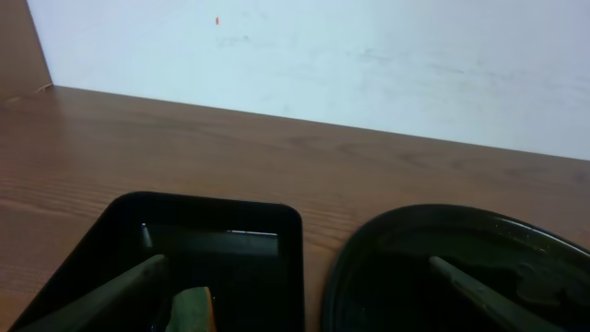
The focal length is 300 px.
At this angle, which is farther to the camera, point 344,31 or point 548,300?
point 344,31

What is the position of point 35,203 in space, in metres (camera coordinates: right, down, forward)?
(-0.293, 0.041, 0.333)

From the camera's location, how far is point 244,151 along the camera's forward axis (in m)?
0.485

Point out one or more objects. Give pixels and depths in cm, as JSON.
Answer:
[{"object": "sponge", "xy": [194, 308], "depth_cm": 22.4}]

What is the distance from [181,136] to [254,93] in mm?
163

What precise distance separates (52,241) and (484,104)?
2.289 ft

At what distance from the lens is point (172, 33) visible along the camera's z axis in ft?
1.691

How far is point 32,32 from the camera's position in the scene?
1.686ft

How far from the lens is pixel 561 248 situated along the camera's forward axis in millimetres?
350

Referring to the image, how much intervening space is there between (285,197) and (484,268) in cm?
24.2

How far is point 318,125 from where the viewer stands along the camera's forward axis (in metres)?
0.603

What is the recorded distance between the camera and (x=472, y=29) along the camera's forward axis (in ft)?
1.652

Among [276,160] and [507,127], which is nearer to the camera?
[276,160]

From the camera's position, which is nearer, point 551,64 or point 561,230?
point 561,230

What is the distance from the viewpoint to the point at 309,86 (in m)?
0.563

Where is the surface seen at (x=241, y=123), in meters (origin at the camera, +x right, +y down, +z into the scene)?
(-0.104, -0.083, 0.568)

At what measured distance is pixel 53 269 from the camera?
0.878 ft

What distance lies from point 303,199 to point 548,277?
28.6 centimetres
